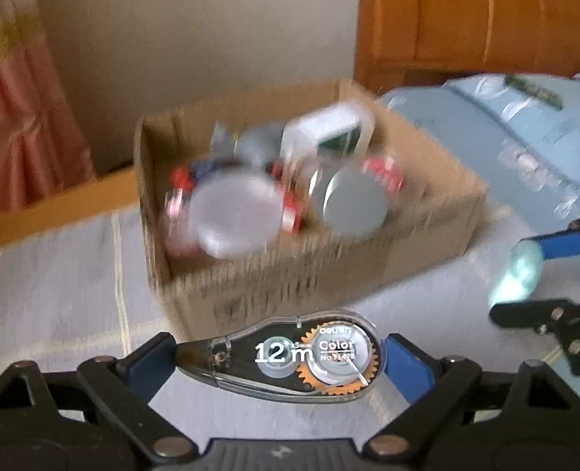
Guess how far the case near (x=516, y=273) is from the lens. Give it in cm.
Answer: 19.4 cm or so.
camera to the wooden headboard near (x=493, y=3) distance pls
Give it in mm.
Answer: 733 mm.
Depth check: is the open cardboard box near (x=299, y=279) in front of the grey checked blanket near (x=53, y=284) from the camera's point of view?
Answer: yes
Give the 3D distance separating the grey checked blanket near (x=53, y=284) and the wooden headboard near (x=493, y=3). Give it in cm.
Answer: The distance is about 111.0 cm.
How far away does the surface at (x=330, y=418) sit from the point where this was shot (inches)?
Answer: About 8.4 in from the camera.
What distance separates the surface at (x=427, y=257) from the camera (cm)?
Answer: 28.0 cm.
